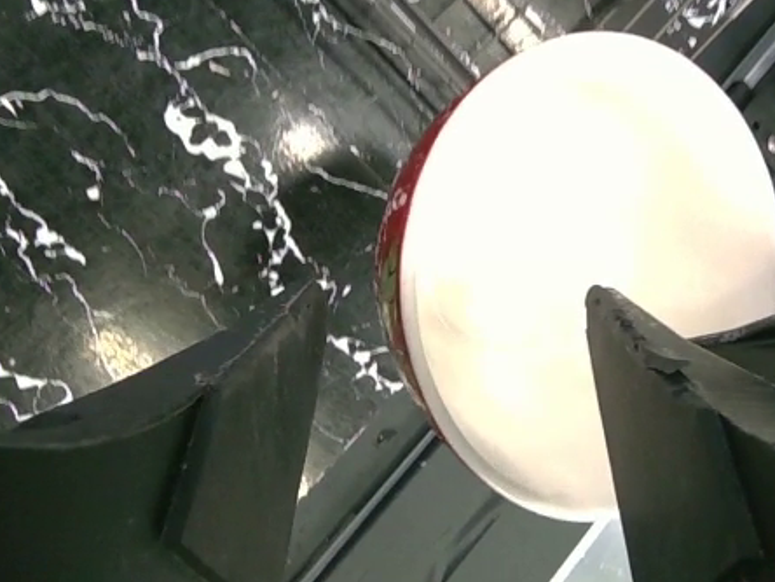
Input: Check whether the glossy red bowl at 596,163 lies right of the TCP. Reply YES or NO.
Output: YES
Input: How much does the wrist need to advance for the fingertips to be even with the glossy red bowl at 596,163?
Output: 2.1 inches
